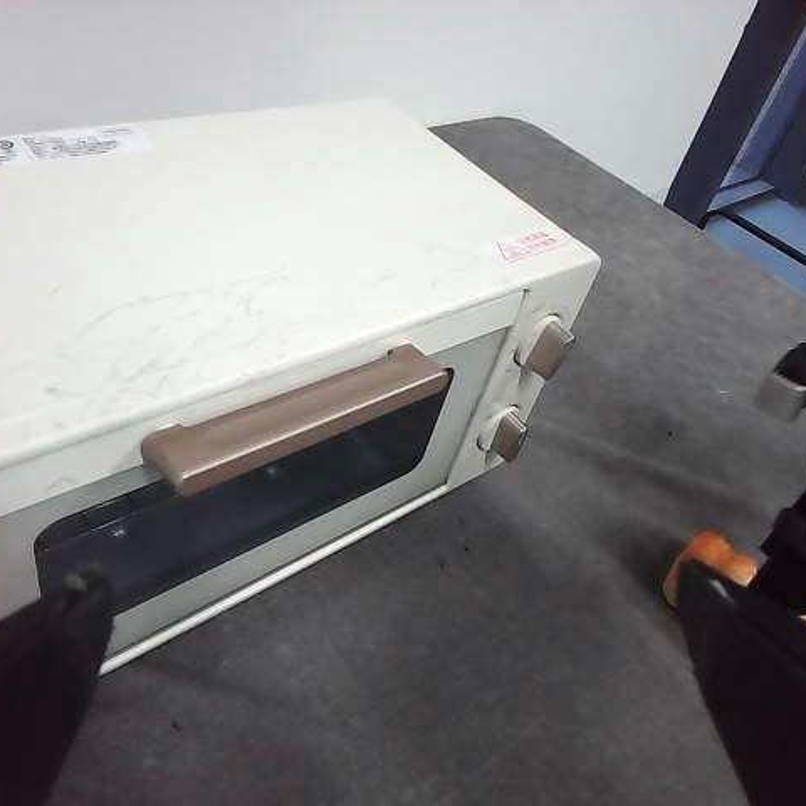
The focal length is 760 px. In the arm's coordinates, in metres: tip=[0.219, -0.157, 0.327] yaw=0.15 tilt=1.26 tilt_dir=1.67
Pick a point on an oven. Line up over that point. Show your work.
Oven: pixel (185, 303)
Going straight down, the gripper lands: below the image
Offset right in the image ≈ -0.079 m
Offset up in the image ≈ 0.202 m
Image right, in the arm's axes = (cos(yaw), sin(yaw)) = (cos(0.15), sin(0.15)) = (0.989, 0.149)
Image up, in the arm's axes = (-sin(yaw), cos(yaw)) = (-0.149, 0.989)
Move = offset right × image right + offset up × image up = -0.079 × (0.989, 0.149) + 0.202 × (-0.149, 0.989) = (-0.108, 0.188) m
New position = tip + move = (0.219, -0.157) + (-0.108, 0.188) = (0.111, 0.031) m
Distance to move = √((-0.108)² + 0.188²) = 0.217 m
Lined up before the move (within 0.02 m)? 0.217 ≥ 0.02, so no
